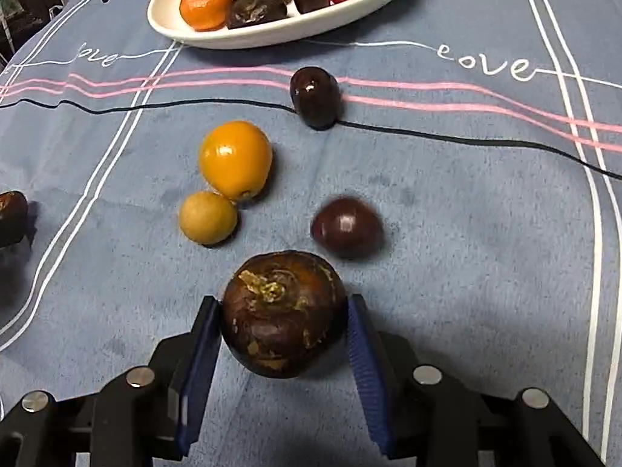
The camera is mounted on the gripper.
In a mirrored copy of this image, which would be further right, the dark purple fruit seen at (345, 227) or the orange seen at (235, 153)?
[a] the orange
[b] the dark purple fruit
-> [a]
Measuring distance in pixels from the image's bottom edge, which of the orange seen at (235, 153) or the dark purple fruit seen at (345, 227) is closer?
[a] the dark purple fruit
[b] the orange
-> [a]
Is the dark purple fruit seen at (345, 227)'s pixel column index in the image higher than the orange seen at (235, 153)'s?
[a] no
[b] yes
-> [b]
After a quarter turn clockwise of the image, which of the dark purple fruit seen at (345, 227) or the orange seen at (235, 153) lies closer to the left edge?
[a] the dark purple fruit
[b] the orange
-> [a]
